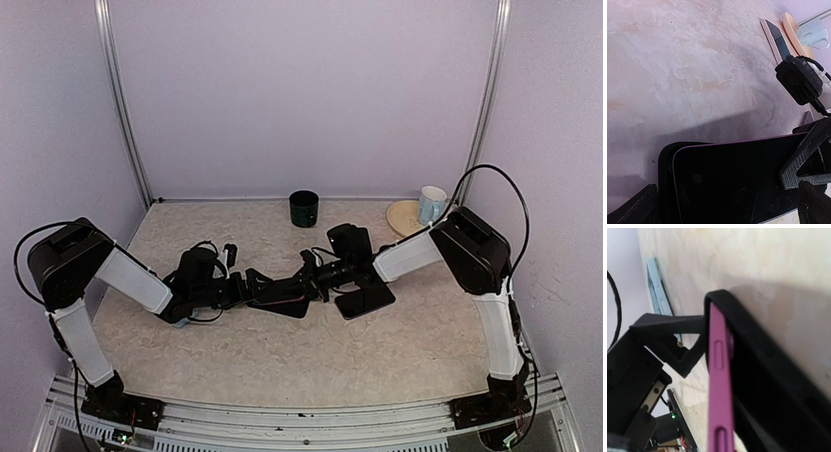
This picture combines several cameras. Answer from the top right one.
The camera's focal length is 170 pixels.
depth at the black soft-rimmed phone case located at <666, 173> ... 4 inches
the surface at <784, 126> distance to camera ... 10 inches
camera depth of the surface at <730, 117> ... 7 inches
